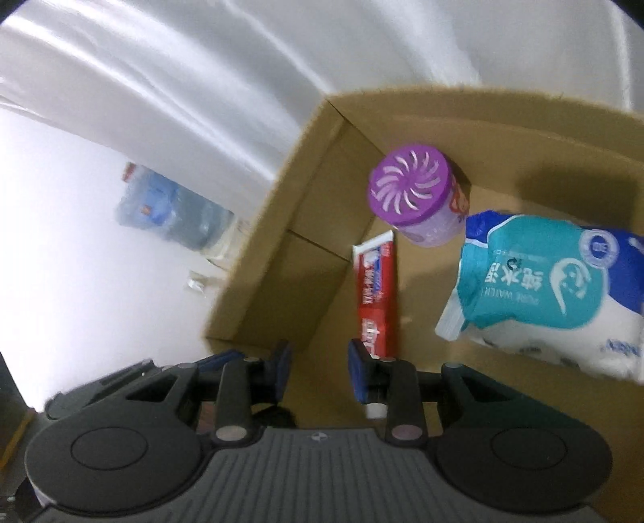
In terms of depth, which comes first from the camera: the spot at pixel 292,85 or the spot at pixel 353,209? -> spot at pixel 353,209
distance from camera to the spot at pixel 512,320? (in millimeters) Leave out the unit. -> 121
Is the spot at pixel 88,271 more distant from the camera than 2000mm? Answer yes or no. -> no
What depth does the camera see the spot at pixel 87,286 at? (in millimeters) Leave out the unit. -> 842
What depth would a depth sensor at the camera report for the spot at pixel 148,89? (in millimeters) Leave out the unit. -> 293
What's the depth of the spot at pixel 119,100 in this frame? (in millimeters) Leave out the unit. -> 313
